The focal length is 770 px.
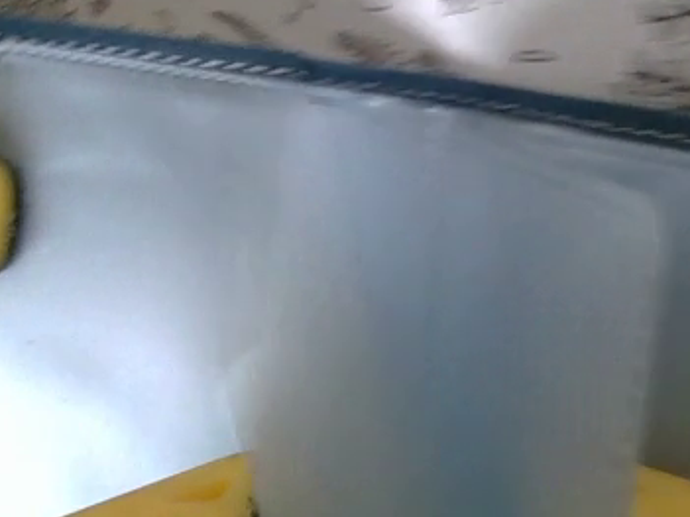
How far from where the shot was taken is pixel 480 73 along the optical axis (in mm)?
106

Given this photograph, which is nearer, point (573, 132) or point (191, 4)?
point (573, 132)

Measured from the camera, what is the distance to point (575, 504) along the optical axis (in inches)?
3.07

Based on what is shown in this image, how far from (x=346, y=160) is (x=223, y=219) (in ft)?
0.06

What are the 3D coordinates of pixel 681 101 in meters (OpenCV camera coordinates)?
(0.041, -0.019, 0.090)

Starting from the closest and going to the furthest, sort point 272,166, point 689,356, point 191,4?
point 689,356 < point 272,166 < point 191,4

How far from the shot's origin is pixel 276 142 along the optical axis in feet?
0.35

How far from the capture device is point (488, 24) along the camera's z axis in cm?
10.4

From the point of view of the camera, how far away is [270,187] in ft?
0.35

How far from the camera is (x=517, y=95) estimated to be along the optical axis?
0.10m

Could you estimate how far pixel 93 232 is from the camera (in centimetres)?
11.3

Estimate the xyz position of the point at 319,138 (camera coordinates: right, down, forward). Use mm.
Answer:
(-3, -16, 104)

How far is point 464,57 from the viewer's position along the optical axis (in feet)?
0.35

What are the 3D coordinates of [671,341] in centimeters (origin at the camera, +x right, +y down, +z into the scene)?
(3.7, 0.9, 8.5)

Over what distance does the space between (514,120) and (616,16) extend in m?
0.02

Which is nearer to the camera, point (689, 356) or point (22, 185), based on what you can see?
point (689, 356)

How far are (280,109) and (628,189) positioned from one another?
47 mm

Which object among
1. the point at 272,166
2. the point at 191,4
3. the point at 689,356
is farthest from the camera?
the point at 191,4

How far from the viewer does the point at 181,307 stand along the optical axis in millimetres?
110

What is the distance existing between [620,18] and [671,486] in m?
0.06

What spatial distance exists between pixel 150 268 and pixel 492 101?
0.05m

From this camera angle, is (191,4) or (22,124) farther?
(191,4)

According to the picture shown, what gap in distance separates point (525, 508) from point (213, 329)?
1.93 inches
